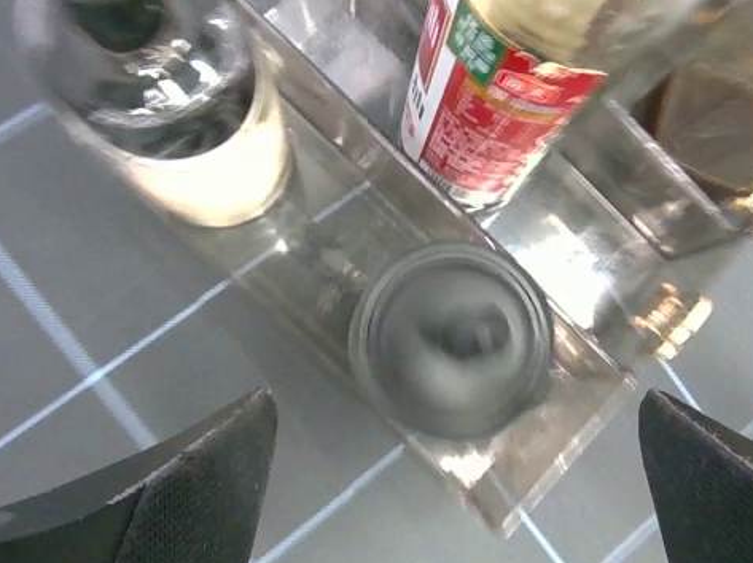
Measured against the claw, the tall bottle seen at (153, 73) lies left.
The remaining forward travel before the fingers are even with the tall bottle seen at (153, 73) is 81 mm.
